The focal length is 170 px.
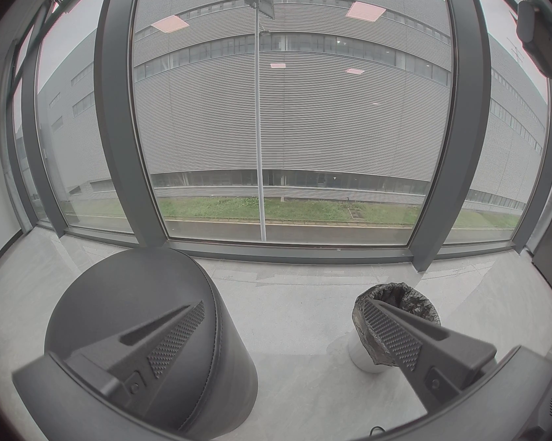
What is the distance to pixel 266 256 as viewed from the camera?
31.91 inches

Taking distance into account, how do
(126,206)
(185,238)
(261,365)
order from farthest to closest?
(185,238) → (126,206) → (261,365)

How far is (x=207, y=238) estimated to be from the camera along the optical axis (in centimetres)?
89.6

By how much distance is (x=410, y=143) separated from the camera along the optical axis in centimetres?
55.6

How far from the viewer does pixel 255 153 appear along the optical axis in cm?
65.1

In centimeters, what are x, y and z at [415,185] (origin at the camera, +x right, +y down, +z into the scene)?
(65.8, -16.5, 64.9)

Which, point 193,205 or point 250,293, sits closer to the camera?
point 250,293

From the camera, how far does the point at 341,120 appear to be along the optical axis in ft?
1.825

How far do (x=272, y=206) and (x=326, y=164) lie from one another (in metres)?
0.299

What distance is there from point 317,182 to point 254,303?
0.560m

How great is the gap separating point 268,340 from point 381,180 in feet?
2.563

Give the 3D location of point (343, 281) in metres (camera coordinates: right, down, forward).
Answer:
(0.305, 0.277, 0.716)

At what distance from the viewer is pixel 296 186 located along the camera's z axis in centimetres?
71.1

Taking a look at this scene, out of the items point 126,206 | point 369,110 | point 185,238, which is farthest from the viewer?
point 185,238

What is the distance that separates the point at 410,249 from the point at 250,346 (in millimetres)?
927

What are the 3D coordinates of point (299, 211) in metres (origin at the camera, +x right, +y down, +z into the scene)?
(0.109, -0.042, 0.771)

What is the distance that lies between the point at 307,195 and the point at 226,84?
0.552 m

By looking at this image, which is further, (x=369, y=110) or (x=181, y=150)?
(x=181, y=150)

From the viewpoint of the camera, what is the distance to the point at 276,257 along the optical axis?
80.8cm

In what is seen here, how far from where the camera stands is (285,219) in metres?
0.798

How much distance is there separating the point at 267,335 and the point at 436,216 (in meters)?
0.895

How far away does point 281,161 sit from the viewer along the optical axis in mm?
663
